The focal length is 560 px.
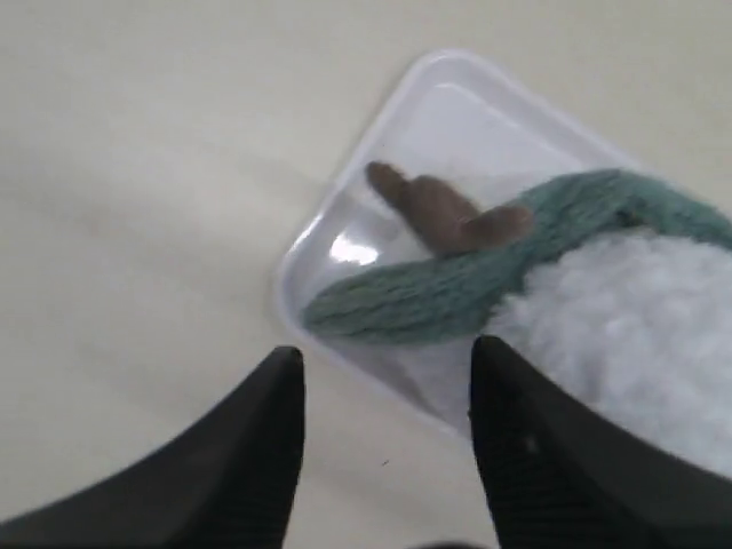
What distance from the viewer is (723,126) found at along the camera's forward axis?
1.123 feet

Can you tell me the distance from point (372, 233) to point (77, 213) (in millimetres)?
160

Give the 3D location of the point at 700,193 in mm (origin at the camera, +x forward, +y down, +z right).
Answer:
(339, -35, 200)

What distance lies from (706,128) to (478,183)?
0.144 metres

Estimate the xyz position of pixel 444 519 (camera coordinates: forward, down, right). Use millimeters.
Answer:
(323, 152, 45)

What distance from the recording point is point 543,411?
0.085 m

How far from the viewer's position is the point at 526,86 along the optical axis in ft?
1.087

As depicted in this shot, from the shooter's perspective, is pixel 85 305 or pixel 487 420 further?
pixel 85 305

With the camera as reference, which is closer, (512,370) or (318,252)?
(512,370)

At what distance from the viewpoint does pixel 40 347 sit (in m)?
0.305

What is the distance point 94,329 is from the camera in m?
0.307

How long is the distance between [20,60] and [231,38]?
0.112m

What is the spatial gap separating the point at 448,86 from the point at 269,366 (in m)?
0.260

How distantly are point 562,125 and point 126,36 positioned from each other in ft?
0.816

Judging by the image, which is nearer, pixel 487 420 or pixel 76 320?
pixel 487 420

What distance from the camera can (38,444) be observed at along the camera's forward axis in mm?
305

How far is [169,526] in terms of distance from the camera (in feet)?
0.180

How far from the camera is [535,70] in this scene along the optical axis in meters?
0.332

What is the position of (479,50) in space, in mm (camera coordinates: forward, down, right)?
(330, -117, 67)

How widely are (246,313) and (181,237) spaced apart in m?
0.055

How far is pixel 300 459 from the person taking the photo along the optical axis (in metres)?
0.113
